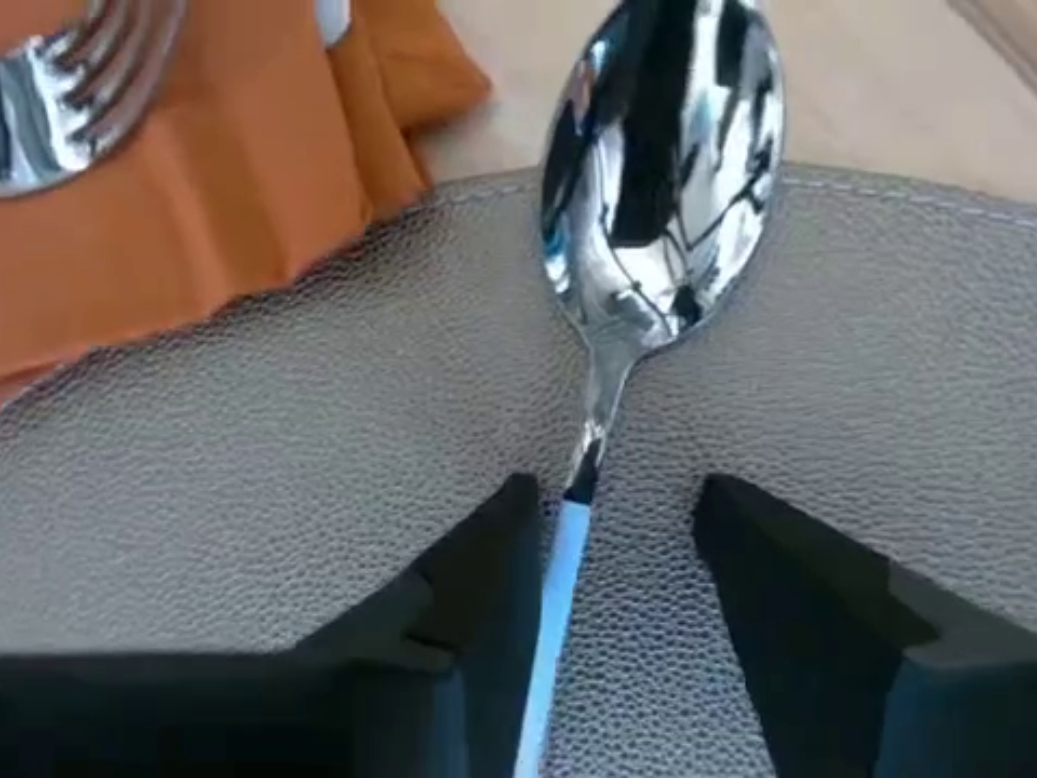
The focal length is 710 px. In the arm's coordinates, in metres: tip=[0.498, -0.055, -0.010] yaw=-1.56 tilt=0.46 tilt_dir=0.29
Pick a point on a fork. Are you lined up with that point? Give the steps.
Fork: pixel (27, 115)
Going straight down, the gripper lands at: (640, 506)
Error right in the image ≈ -0.089 m
Error up in the image ≈ 0.058 m
Image right, in the arm's axes = (cos(yaw), sin(yaw)) = (cos(-1.56), sin(-1.56)) = (0.011, -1.000)
Image up, in the arm's axes = (-sin(yaw), cos(yaw)) = (1.000, 0.011)
Move = error right × image right + error up × image up = -0.089 × (0.011, -1.000) + 0.058 × (1.000, 0.011) = (0.057, 0.090) m
Target = tip + move = (0.498, -0.055) + (0.057, 0.090) = (0.555, 0.035) m
Distance to move = √(0.057² + 0.090²) = 0.107 m
Lined up (within 0.02 m)? 0.107 ≥ 0.02, so no
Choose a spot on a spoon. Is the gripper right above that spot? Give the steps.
Spoon: pixel (666, 137)
Going straight down, the gripper lands at: (640, 506)
Error right in the image ≈ 0.005 m
Error up in the image ≈ 0.051 m
Image right, in the arm's axes = (cos(yaw), sin(yaw)) = (cos(-1.56), sin(-1.56)) = (0.011, -1.000)
Image up, in the arm's axes = (-sin(yaw), cos(yaw)) = (1.000, 0.011)
Move = error right × image right + error up × image up = 0.005 × (0.011, -1.000) + 0.051 × (1.000, 0.011) = (0.051, -0.004) m
Target = tip + move = (0.498, -0.055) + (0.051, -0.004) = (0.549, -0.059) m
Distance to move = √(0.051² + (-0.004)²) = 0.051 m
Lined up (within 0.02 m)? 0.051 ≥ 0.02, so no
